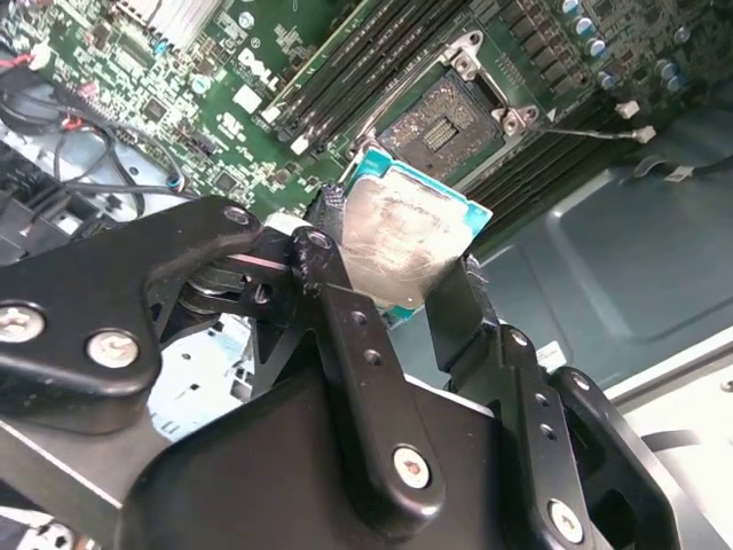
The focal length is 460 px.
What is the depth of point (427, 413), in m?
0.08
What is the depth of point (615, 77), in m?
0.26
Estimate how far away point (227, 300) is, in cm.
10.3
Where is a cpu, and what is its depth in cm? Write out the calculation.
Location: (403, 229)
Edge pixels: (343, 206), (448, 265)
Size in pixels = sqrt((448 - 343)^2 + (265 - 206)^2) = 120 px
Real size ≈ 4.0 cm
Depth = focal length * real size / size in pixels = 460 * 4.0 / 120 = 15.3 cm
